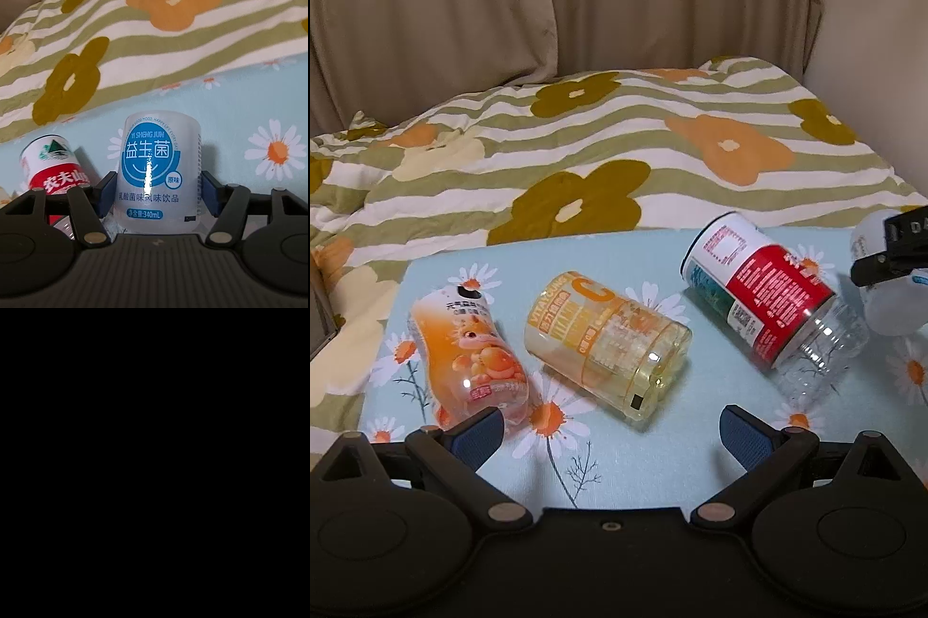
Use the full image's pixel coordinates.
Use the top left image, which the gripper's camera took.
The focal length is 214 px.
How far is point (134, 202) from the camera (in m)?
0.112
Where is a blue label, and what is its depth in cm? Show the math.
Position in the image: (158, 172)
Endpoints: (150, 186), (154, 123)
Apparent span = sqrt((154 - 150)^2 + (186 - 123)^2) = 63 px
Actual span ≈ 3.6 cm
Distance from the camera = focal length * actual span / apparent span = 214 * 3.6 / 63 = 12.2 cm
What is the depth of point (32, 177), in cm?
16.6
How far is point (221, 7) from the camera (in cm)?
45.6
